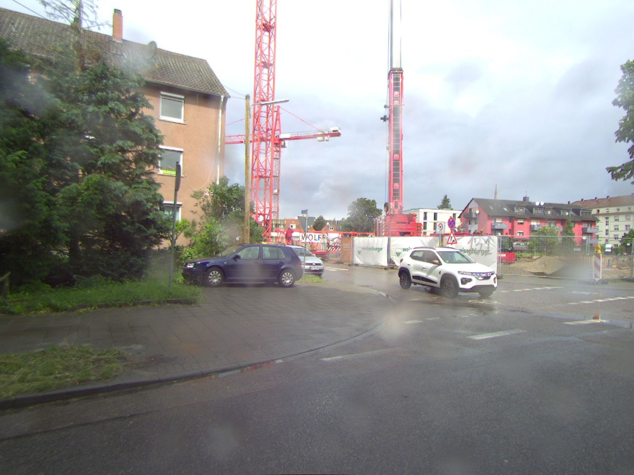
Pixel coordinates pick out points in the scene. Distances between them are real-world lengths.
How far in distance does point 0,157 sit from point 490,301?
12.0 meters

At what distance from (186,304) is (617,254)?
19.8 metres

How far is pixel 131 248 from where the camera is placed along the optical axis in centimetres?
1154

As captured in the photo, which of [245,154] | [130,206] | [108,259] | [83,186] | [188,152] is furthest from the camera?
[188,152]

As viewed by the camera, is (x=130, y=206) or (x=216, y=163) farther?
(x=216, y=163)

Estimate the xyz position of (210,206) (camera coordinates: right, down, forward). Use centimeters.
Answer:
(-599, -164, 2172)

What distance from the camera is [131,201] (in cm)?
1021

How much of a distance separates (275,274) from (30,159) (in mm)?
7341

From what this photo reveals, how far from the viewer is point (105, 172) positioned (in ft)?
35.7

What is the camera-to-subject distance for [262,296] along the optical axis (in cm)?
987

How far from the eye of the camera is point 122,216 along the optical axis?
34.3 ft

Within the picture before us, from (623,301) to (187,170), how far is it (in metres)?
19.1

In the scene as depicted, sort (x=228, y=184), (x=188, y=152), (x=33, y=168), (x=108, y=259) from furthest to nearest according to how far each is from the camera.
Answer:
(x=188, y=152) → (x=228, y=184) → (x=108, y=259) → (x=33, y=168)

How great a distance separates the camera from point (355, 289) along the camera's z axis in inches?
508

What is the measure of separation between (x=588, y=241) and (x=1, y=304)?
20.6 m

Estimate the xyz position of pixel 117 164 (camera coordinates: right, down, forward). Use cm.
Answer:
(-554, -194, 1075)

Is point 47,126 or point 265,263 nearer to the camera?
point 47,126

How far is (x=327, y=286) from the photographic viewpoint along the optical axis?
13131 millimetres

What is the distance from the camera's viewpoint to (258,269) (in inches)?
503

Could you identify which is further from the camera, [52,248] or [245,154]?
[245,154]

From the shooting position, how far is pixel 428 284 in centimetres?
1459

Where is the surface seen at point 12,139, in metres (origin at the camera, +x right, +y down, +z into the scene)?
(-6.77, -2.11, 8.56)

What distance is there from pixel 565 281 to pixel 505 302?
8596 mm
